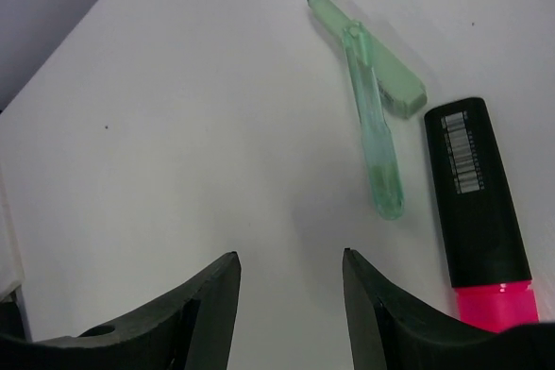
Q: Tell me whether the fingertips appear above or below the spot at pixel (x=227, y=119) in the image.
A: In the image, the fingertips are below the spot at pixel (x=227, y=119).
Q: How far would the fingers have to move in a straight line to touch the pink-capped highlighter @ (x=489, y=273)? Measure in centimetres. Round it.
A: The straight-line distance between the gripper tips and the pink-capped highlighter @ (x=489, y=273) is 7 centimetres.
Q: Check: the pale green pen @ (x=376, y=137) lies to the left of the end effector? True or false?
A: false
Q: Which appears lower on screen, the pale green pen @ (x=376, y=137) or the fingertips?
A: The fingertips are lower in the frame.
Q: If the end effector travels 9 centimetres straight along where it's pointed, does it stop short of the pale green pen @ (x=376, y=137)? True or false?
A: false
